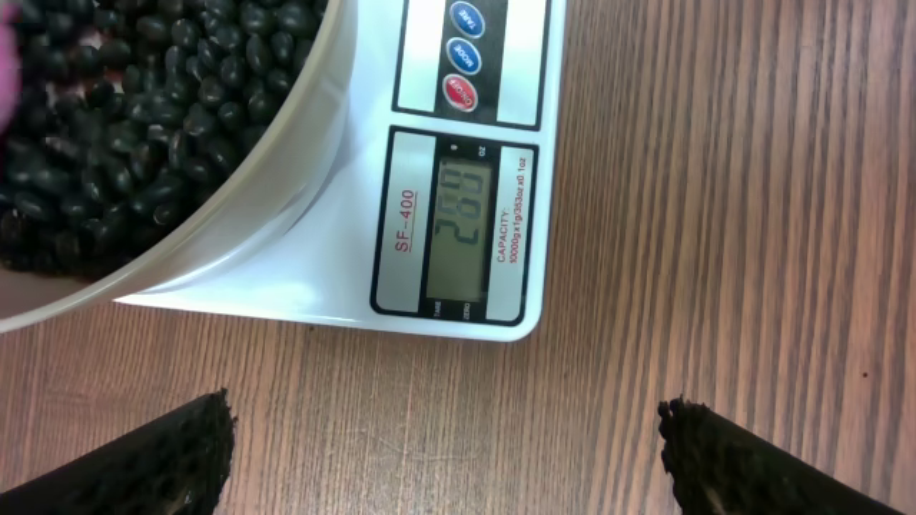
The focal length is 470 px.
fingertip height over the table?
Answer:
8.8 cm
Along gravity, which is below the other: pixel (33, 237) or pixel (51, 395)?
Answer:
Pixel (51, 395)
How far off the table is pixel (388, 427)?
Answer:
0.0 cm
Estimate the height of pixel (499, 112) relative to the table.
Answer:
1.6 cm
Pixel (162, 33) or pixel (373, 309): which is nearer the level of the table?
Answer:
Pixel (373, 309)
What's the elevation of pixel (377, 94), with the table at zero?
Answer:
2.3 cm
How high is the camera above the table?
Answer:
18.6 cm
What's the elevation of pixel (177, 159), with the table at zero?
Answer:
6.1 cm
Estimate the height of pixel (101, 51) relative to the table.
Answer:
4.9 cm
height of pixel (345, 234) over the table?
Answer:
2.3 cm
